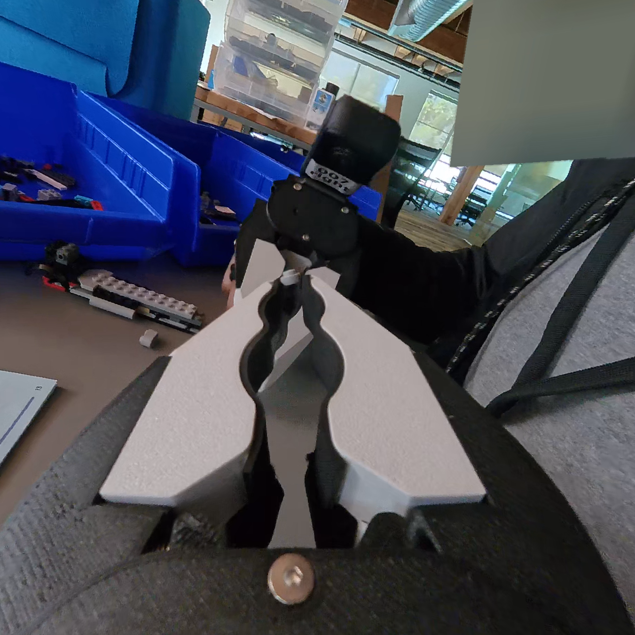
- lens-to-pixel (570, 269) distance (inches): 11.0
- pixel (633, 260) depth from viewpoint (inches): 9.7
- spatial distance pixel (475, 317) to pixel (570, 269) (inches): 4.5
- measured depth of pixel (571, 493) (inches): 8.1
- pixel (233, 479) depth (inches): 2.6
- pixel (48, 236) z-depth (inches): 10.6
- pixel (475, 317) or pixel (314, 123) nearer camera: pixel (475, 317)
